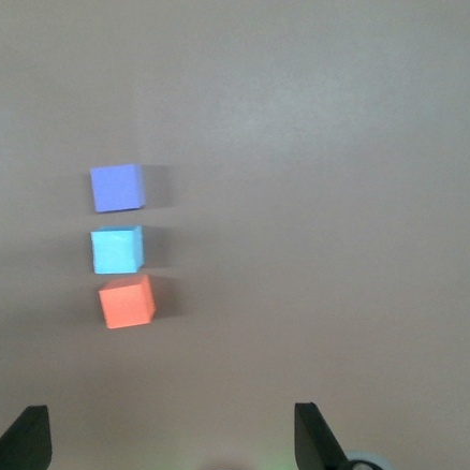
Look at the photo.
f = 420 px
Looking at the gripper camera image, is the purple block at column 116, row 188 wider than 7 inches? no
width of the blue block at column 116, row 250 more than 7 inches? no
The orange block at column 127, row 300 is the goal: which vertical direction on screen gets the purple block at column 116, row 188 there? down
